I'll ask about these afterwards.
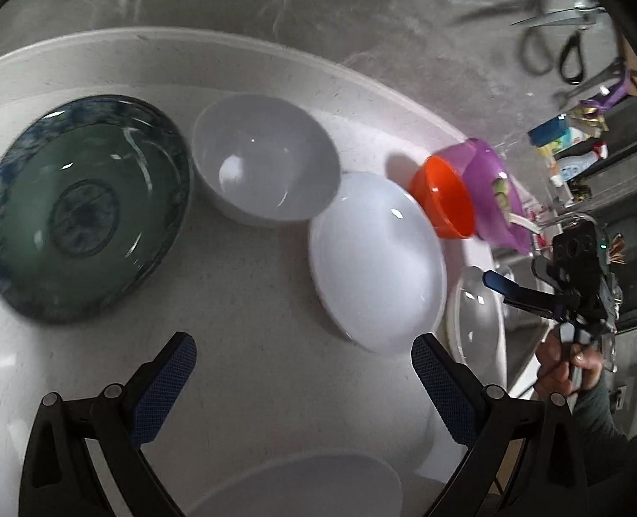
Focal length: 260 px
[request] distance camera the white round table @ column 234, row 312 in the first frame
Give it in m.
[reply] 0.170 m
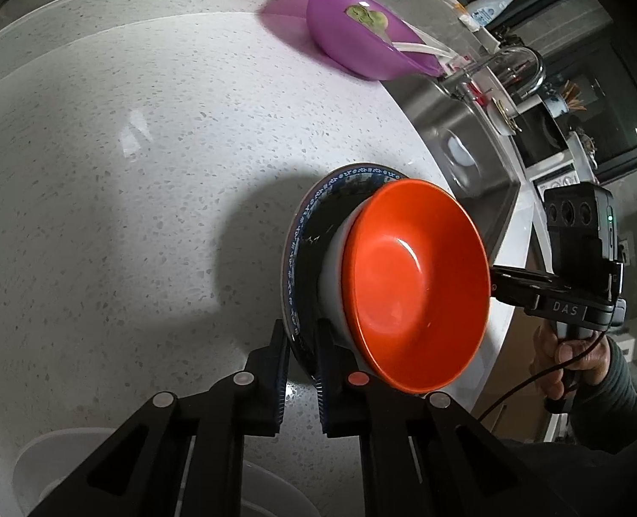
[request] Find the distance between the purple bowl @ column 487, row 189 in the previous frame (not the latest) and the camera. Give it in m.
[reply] 0.352 m
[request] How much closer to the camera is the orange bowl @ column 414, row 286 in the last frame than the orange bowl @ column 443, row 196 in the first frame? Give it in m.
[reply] 0.180 m
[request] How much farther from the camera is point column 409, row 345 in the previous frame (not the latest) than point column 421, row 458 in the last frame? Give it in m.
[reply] 0.188 m
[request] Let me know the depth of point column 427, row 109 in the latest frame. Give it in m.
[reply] 0.666 m
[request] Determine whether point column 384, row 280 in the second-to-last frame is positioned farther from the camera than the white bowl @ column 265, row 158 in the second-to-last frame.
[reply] Yep
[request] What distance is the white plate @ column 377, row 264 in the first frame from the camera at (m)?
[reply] 0.248 m
